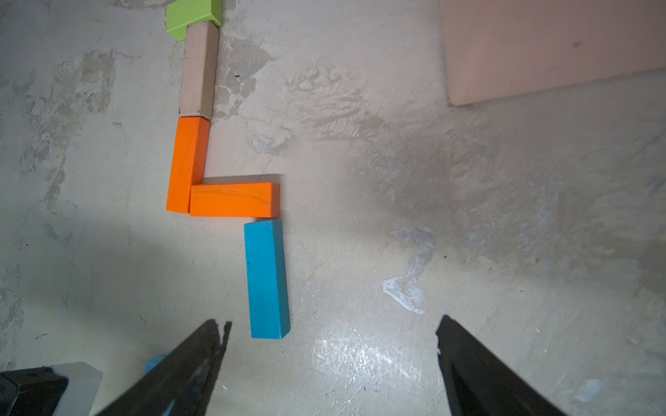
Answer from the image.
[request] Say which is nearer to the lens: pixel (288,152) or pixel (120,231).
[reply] Pixel (288,152).
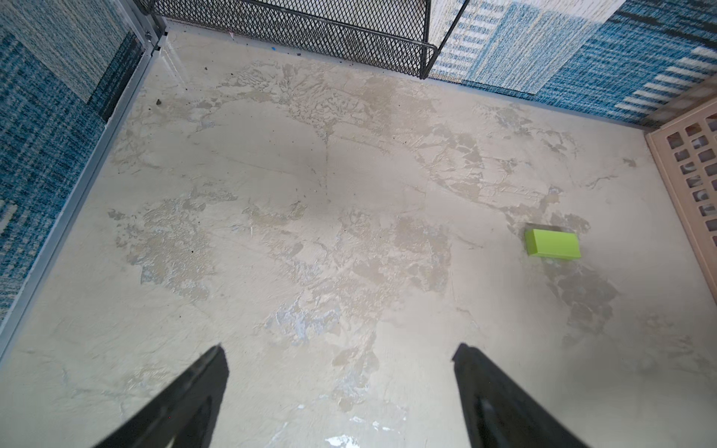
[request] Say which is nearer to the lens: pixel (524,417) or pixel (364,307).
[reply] Pixel (524,417).
